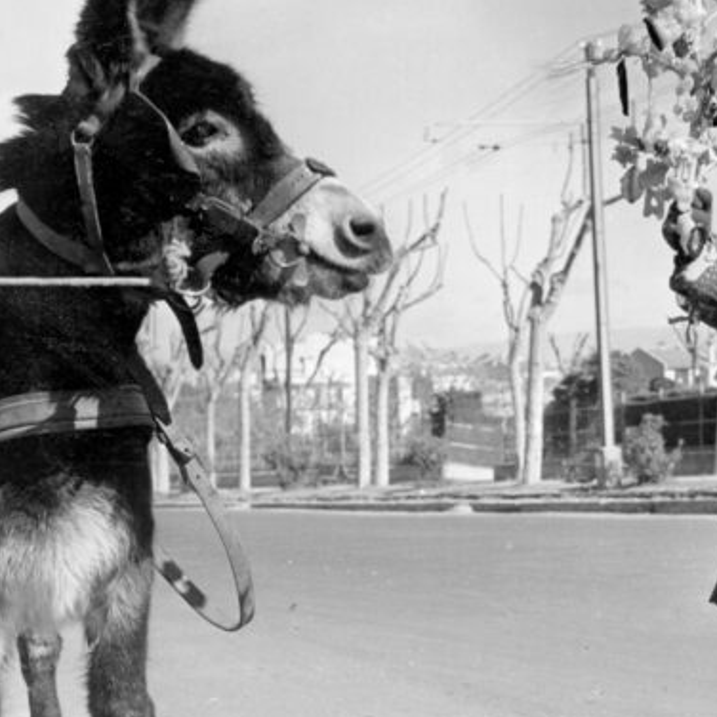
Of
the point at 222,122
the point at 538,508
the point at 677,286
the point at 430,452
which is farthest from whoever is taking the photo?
the point at 430,452

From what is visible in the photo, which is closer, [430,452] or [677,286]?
[677,286]

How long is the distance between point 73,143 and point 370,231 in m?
0.75

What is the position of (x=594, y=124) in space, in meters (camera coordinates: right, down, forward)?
(3.53, -3.50, 24.08)

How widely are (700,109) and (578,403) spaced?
4484 centimetres

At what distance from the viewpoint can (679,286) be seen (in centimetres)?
342

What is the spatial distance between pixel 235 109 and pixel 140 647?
140 cm

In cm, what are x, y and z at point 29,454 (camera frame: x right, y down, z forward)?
(-78, 23, 386)

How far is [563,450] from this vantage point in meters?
46.1

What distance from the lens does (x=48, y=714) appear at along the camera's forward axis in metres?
5.42

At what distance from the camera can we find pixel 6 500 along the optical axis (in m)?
3.84

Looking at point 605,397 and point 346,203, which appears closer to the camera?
point 346,203

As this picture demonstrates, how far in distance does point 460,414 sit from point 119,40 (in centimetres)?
5248

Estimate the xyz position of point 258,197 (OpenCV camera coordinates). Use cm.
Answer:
(-25, -39, 398)

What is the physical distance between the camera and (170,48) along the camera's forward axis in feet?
13.4

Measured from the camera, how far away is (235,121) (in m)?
4.06

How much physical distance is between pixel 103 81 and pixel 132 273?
469 mm

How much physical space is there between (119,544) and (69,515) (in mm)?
169

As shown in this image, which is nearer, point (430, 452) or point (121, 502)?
point (121, 502)

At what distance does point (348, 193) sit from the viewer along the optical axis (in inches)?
158

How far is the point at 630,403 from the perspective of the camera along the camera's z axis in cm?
4357

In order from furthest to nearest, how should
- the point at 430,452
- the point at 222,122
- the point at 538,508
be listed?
1. the point at 430,452
2. the point at 538,508
3. the point at 222,122

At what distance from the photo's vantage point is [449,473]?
50311 mm
